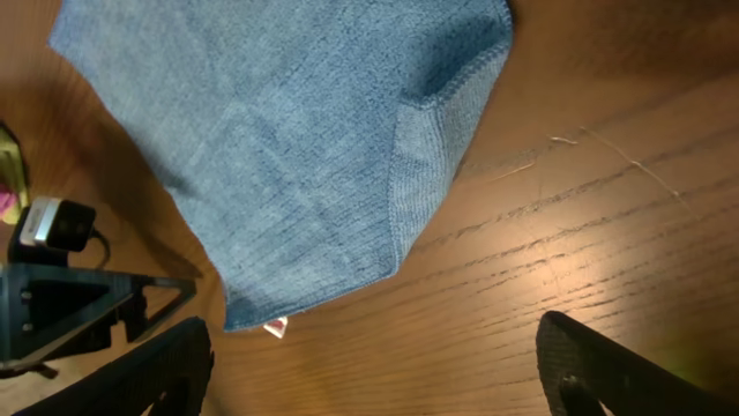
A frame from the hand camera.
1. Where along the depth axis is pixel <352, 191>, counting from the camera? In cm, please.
22.1 cm.
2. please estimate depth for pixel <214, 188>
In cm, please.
Looks like 29.2 cm.
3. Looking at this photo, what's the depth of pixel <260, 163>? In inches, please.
Pixel <260, 163> sits about 10.0 in away.
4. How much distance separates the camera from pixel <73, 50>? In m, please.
About 0.326 m from the camera.
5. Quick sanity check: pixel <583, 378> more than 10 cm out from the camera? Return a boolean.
False
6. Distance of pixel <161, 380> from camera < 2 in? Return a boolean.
False
